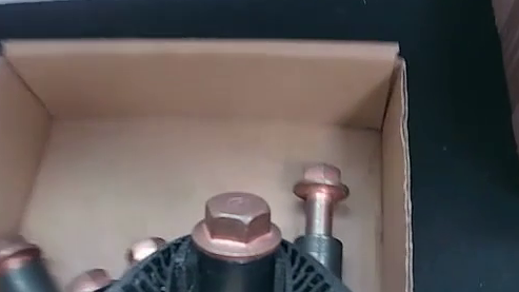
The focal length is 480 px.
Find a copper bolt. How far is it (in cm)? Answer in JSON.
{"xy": [320, 187], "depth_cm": 20.0}
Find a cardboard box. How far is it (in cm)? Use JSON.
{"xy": [92, 147], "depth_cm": 24.2}
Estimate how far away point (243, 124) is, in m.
0.234
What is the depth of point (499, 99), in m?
0.215
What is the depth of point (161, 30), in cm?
27.1
